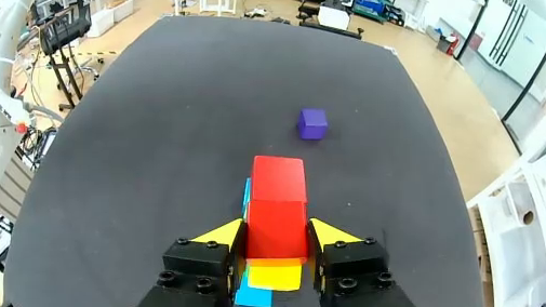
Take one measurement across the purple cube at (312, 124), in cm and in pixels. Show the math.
Real span ≈ 3.9 cm
Opposite edges: (312, 109), (312, 138)
Span in pixels = 138 − 109 = 29 px
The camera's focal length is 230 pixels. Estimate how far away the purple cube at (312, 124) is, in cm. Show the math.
Distance from the camera = focal length × real span / span in pixels = 230 × 3.9 / 29 = 30.9 cm
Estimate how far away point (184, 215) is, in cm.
21.6
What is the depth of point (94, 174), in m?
0.21
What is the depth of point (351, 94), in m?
0.40
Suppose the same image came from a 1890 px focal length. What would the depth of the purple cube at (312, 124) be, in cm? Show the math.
Distance from the camera = focal length × real span / span in pixels = 1890 × 3.9 / 29 = 254.2 cm
